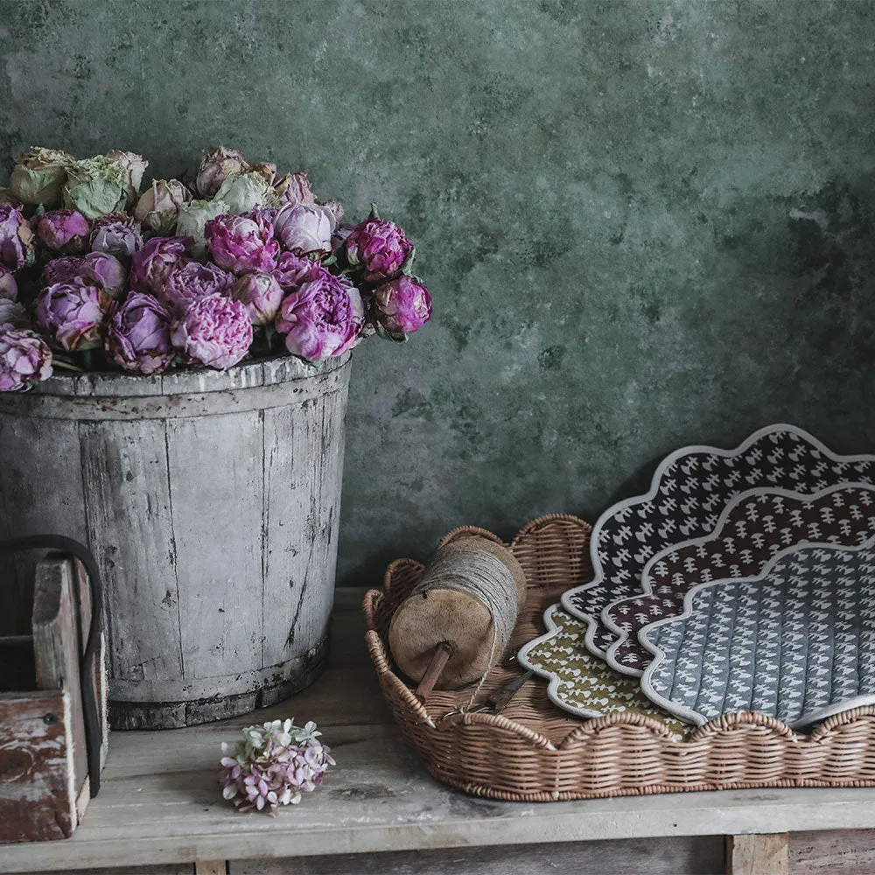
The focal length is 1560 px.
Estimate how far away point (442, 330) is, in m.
1.520
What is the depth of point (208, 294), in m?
1.191
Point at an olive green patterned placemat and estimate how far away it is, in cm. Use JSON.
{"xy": [587, 675], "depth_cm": 133.7}
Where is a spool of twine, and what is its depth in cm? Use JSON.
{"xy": [460, 612], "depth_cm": 131.1}
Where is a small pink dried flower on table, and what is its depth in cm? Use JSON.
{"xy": [273, 766], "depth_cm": 119.2}
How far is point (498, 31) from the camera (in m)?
1.447
